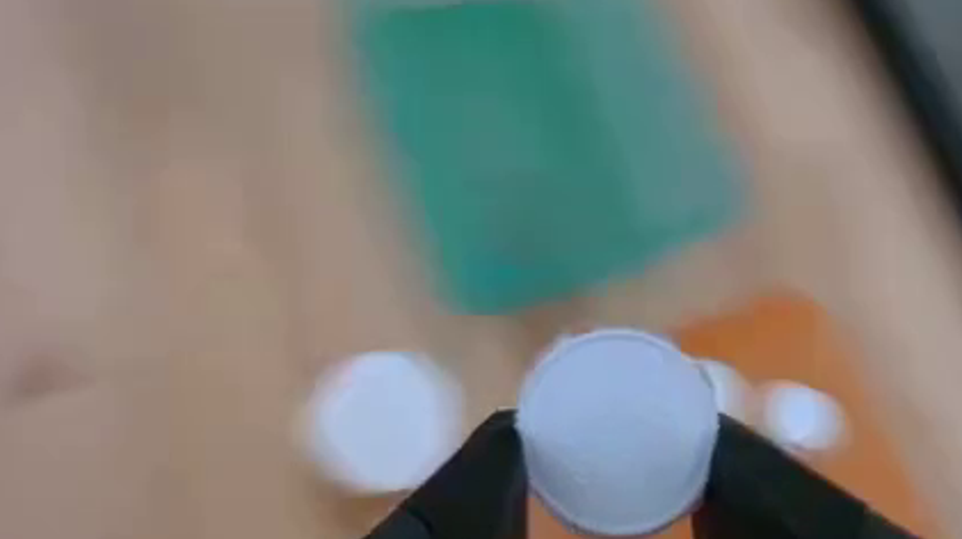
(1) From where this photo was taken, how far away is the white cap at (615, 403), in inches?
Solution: Approximately 3.5 inches
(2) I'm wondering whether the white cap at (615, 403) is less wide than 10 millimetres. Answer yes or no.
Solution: No
